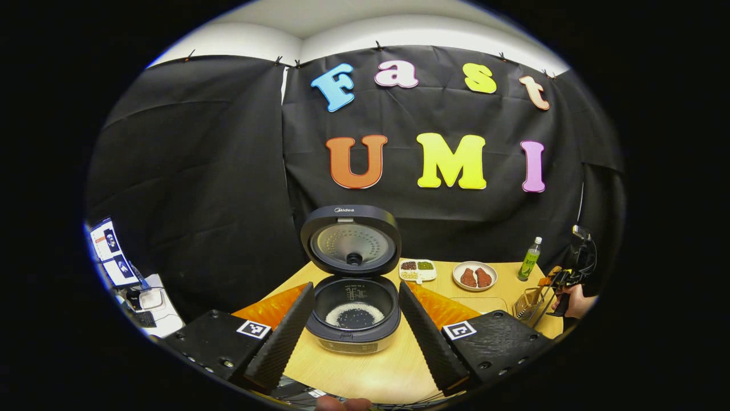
**How far from the camera would you say the rice cooker @ (353, 319) is?
[A] 0.40 m [B] 0.27 m [C] 0.17 m**
A

**How far is the surface at (359, 112) from where the picture was taken?
[A] 0.80 m [B] 0.46 m**
A

**depth from camera for the surface at (375, 153)
[A] 0.46 m [B] 0.83 m [C] 0.26 m [D] 0.14 m**
B

**Estimate the distance between the camera and the surface at (432, 178).
[A] 0.48 m [B] 0.78 m**
B

**What is the true 3D distance from the rice cooker @ (353, 319) to the surface at (359, 112)?
[A] 0.54 m [B] 0.97 m [C] 0.30 m**
B

